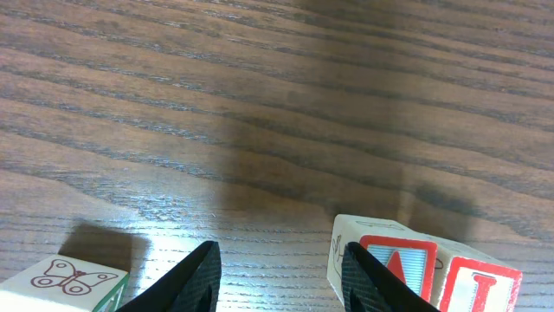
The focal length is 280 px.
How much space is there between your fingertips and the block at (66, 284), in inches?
2.9 in
